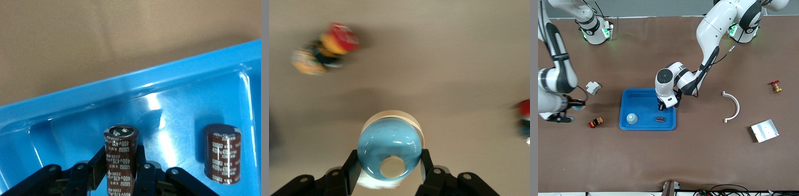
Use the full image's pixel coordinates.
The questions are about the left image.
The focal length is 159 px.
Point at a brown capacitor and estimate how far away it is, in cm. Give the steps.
Position in the image: (120, 157)
Endpoints: (106, 160), (135, 160)
Size in pixels = 135 - 106 = 29 px
Real size ~ 2.4 cm
Distance = focal length * real size / size in pixels = 159 * 2.4 / 29 = 13.2 cm
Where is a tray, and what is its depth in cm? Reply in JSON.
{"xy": [81, 102], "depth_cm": 11.4}
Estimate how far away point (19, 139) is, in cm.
13.4
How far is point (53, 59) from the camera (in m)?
0.137
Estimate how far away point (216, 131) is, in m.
0.138
